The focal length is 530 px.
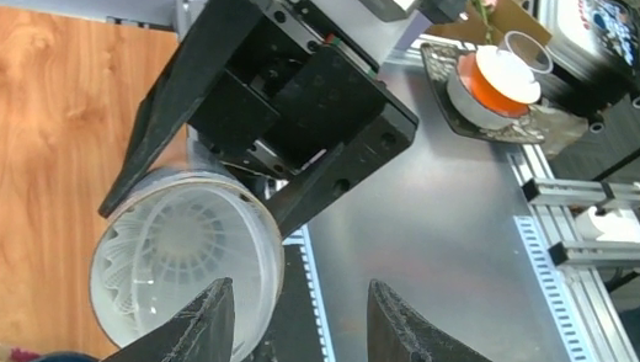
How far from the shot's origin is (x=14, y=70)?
0.597 meters

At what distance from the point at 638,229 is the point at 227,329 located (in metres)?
0.942

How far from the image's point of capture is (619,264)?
0.811m

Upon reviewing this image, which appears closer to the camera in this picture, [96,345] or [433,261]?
[96,345]

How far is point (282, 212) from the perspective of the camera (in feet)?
0.857

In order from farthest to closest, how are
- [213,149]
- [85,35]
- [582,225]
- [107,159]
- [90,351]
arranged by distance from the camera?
[582,225] > [85,35] > [107,159] > [90,351] > [213,149]

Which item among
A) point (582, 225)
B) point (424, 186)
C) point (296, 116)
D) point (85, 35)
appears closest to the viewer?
point (296, 116)

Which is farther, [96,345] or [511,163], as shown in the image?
[511,163]

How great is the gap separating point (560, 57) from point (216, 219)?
1.969m

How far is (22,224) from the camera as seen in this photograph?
503 millimetres

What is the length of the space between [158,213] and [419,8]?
141 mm

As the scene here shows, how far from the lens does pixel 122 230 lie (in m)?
0.174

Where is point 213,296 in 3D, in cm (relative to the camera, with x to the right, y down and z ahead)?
(-2.6, 2.8, 12.5)

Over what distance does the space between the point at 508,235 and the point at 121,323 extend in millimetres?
682

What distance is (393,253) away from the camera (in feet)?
2.173

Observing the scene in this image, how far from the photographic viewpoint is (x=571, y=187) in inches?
33.61

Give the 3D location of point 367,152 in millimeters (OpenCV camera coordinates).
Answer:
(22, -13, 257)

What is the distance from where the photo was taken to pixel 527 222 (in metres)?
0.798

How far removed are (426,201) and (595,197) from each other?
0.326 metres

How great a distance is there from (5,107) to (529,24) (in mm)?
1719

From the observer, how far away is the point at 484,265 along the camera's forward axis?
2.345ft

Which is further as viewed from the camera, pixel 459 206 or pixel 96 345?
pixel 459 206

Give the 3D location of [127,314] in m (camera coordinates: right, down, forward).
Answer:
(-0.066, 0.046, 0.177)
